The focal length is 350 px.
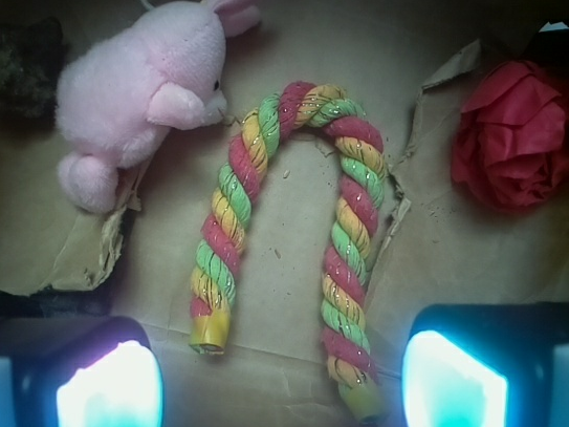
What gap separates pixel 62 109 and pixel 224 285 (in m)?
0.078

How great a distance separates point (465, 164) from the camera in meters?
0.142

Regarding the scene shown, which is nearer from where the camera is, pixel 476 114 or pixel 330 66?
pixel 476 114

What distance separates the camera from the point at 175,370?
134 mm

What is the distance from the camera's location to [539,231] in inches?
5.74

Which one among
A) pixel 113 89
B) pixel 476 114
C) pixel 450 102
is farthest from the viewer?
pixel 450 102

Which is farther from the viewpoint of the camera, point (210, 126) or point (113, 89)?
point (210, 126)

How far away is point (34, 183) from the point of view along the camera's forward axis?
0.132 meters

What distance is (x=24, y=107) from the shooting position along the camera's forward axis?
119mm

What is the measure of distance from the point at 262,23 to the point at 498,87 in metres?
0.099

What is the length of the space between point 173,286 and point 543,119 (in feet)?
0.471

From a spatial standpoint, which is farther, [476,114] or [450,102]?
[450,102]

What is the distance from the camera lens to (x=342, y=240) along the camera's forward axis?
13.8cm

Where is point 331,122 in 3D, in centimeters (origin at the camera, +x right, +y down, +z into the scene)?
(1.9, -3.6, 13.9)

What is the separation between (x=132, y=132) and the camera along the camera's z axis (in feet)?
0.334

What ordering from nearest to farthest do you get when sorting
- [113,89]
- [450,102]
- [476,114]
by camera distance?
[113,89] → [476,114] → [450,102]

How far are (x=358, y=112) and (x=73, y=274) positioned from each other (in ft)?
0.391

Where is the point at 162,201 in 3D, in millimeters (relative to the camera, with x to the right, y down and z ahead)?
(-50, -5, 141)

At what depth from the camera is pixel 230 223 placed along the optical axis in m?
0.129

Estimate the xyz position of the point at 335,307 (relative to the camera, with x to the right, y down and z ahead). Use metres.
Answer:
(0.020, 0.036, 0.134)

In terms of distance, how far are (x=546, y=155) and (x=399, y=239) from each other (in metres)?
0.061

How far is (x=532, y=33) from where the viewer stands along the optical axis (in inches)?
5.75
